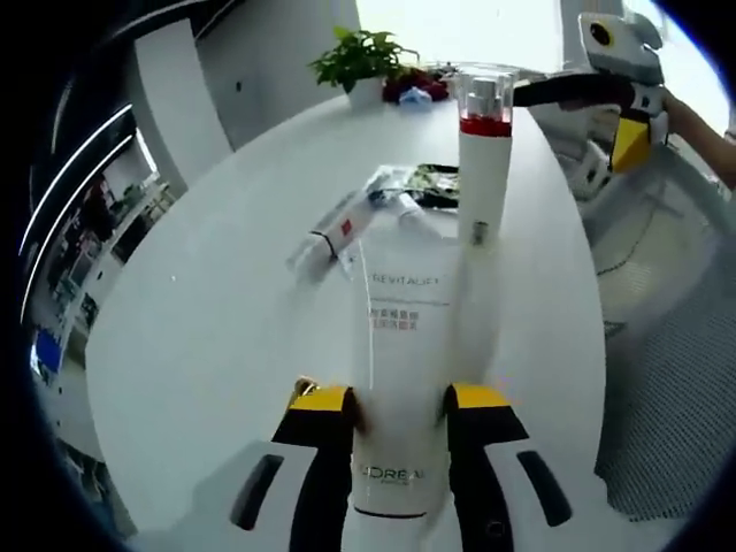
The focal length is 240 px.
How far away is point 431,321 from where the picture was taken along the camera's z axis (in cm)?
11.1

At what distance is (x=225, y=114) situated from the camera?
1.949 metres

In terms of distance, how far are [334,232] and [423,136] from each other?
355 millimetres

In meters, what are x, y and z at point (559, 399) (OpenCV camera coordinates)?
(0.124, 0.086, 0.134)

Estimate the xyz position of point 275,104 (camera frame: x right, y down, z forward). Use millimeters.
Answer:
(-1296, -1995, 1931)

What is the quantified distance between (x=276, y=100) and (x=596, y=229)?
2988 millimetres

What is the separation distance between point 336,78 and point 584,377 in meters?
1.010

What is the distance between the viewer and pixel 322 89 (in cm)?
181.2

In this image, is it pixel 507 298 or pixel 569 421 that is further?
pixel 507 298

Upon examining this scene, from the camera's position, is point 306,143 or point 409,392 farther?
point 306,143

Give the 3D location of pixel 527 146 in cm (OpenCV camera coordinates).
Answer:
(27.4, -27.8, 38.2)

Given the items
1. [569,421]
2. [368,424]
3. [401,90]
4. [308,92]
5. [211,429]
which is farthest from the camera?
[308,92]

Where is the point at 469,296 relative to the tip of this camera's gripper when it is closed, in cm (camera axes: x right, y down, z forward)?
(7.0, -4.0, 7.9)

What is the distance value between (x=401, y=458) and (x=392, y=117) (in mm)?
752

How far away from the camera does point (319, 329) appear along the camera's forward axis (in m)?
0.205

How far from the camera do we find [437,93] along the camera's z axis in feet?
2.238

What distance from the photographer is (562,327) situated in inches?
6.61

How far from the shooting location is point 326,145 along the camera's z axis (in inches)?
20.04

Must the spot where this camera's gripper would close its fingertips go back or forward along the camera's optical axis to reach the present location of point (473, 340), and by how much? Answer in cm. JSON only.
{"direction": "forward", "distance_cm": 5.4}

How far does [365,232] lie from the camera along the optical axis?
27.3 centimetres

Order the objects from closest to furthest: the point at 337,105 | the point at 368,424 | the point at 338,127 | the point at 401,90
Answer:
the point at 368,424 → the point at 338,127 → the point at 401,90 → the point at 337,105

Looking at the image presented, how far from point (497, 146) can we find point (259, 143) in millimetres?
993

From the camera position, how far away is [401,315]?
0.112m

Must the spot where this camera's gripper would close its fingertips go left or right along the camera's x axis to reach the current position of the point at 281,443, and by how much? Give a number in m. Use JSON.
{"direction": "left", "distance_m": 0.033}

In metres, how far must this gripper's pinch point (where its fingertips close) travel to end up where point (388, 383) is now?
0.022

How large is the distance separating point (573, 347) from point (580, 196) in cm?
122.2

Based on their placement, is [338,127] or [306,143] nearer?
[306,143]
